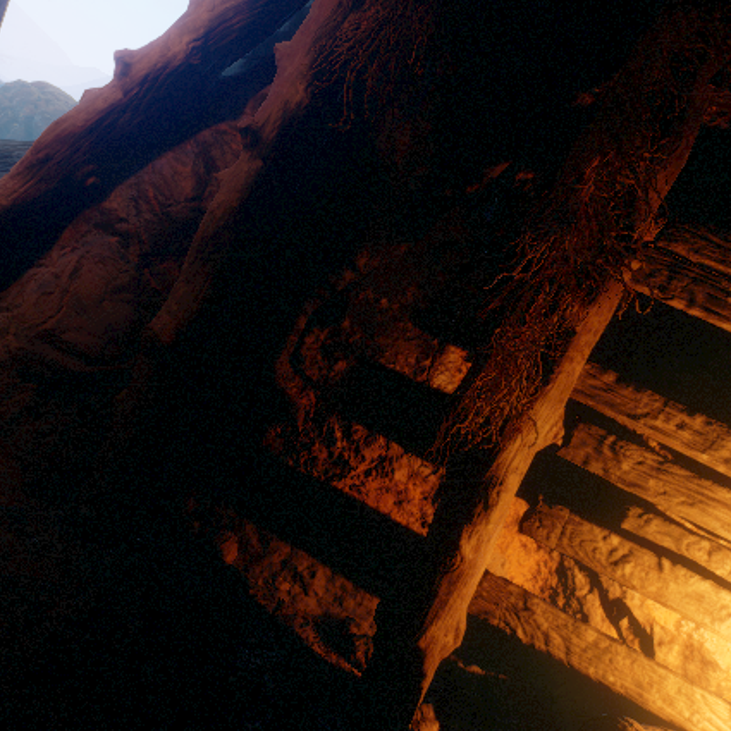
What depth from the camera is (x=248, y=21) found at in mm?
3258

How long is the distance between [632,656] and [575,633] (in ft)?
1.02

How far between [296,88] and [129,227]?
4.83ft

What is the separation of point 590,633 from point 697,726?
0.69 meters

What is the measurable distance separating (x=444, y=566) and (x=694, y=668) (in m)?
1.94

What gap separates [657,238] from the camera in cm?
295

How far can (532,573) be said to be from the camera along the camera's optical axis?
3.88 meters

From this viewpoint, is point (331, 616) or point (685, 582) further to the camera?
point (331, 616)

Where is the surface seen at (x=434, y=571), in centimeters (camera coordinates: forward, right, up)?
(296, 36, -104)

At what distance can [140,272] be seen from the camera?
3608mm

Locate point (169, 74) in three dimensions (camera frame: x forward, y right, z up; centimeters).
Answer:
(327, -122, 182)

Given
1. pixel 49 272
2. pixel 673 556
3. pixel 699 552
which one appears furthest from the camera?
pixel 49 272

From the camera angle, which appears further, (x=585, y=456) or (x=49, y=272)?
(x=49, y=272)

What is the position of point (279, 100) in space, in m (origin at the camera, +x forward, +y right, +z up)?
(2.99, -0.49, 1.52)

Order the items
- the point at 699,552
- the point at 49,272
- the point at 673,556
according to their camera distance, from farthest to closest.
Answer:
the point at 49,272 > the point at 673,556 > the point at 699,552

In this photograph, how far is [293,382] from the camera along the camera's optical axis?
3.77m

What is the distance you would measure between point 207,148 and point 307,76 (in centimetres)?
92

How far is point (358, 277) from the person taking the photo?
3.62m

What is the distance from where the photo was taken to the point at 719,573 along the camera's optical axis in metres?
3.07

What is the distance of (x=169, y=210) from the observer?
11.6ft

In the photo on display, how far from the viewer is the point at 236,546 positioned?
3883 millimetres

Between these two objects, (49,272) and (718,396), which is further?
(49,272)

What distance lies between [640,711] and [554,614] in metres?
1.14
